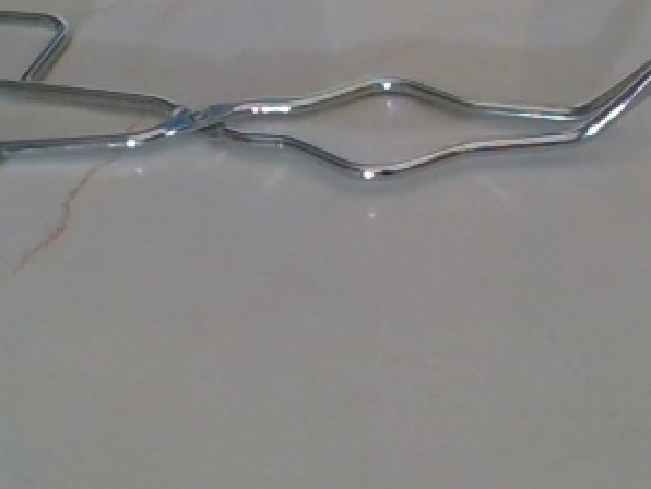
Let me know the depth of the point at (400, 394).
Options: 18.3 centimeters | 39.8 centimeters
18.3 centimeters

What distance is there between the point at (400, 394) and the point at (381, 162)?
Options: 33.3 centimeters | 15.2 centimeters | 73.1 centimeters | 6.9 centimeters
6.9 centimeters

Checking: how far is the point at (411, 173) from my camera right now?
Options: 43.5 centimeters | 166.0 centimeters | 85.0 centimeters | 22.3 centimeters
22.3 centimeters

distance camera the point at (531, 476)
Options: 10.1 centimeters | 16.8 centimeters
16.8 centimeters

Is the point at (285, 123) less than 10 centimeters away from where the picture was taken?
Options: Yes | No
No

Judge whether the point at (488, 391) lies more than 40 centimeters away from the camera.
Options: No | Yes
No

